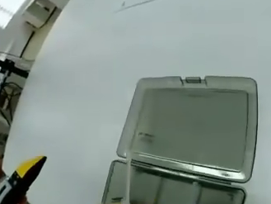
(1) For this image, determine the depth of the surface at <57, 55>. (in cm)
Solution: Somewhere near 55 cm.
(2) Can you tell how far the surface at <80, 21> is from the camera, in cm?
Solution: 57 cm, roughly.
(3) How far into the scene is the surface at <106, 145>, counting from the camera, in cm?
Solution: It's about 28 cm away.
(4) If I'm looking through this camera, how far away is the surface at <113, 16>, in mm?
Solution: That's 446 mm.
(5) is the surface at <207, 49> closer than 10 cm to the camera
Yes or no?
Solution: No
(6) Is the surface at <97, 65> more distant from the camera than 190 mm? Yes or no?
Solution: Yes
